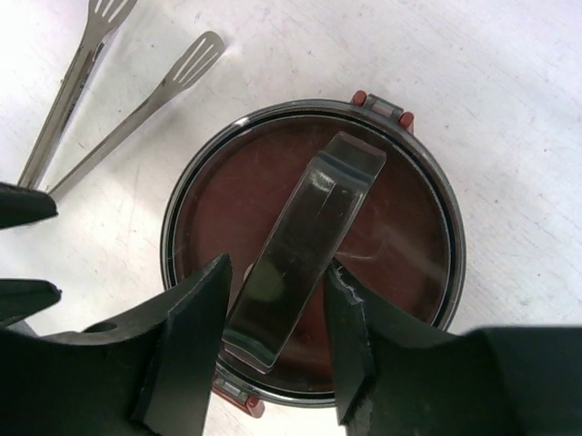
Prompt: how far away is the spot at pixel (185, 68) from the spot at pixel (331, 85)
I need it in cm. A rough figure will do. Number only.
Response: 14

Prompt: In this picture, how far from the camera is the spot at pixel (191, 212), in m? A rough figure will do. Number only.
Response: 0.17

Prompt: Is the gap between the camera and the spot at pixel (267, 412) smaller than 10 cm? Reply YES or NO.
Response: NO

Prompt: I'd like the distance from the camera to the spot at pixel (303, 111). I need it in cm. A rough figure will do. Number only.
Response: 16

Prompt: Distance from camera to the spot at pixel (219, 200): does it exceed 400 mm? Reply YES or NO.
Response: NO

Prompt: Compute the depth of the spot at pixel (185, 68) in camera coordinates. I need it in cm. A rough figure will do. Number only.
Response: 33

